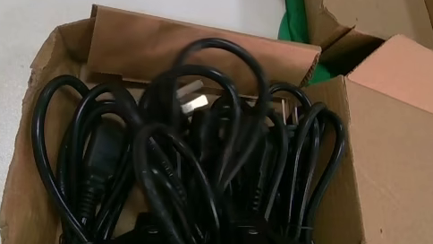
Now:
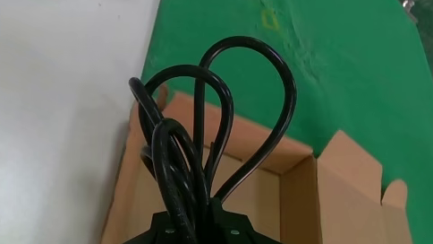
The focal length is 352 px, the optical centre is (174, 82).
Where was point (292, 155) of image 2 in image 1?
out of view
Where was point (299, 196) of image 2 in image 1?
out of view
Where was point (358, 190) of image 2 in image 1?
out of view
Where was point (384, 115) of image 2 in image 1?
out of view
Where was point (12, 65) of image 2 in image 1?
out of view
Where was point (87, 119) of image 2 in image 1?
out of view
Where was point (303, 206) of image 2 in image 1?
out of view
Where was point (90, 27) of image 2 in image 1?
out of view
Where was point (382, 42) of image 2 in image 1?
out of view
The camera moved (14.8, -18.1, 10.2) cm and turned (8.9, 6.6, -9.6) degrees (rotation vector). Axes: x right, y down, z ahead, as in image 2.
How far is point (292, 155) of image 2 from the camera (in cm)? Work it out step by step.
In image 1: out of view, so can't triangulate
Estimated depth ≈ 38.5 cm
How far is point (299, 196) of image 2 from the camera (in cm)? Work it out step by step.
In image 1: out of view, so can't triangulate
Estimated depth ≈ 37.6 cm
